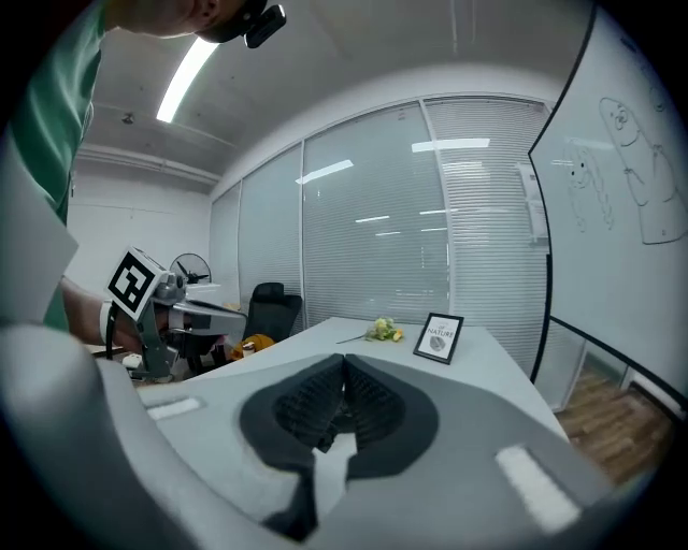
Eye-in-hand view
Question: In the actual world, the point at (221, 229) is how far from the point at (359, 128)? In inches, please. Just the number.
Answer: 91.4

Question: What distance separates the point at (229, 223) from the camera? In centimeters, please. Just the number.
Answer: 199.0

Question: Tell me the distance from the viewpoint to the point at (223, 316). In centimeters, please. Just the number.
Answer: 18.1

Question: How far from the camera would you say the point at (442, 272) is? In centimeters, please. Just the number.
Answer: 88.5

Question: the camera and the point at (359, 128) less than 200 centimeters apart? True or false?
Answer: true

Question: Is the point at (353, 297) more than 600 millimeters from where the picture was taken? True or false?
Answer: true

